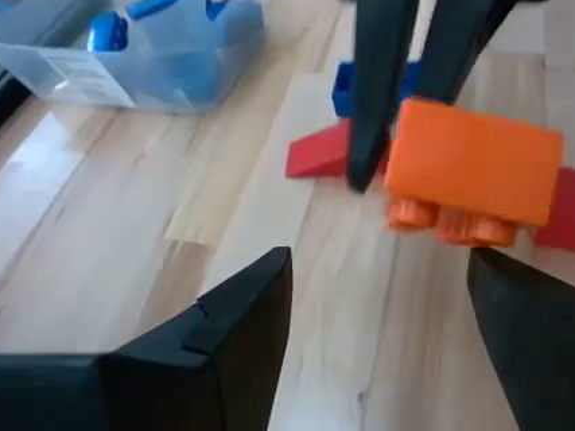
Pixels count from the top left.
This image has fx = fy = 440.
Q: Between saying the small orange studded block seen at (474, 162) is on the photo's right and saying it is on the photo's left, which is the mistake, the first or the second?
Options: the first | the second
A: the second
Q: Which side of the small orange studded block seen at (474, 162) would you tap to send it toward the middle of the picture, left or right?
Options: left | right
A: right
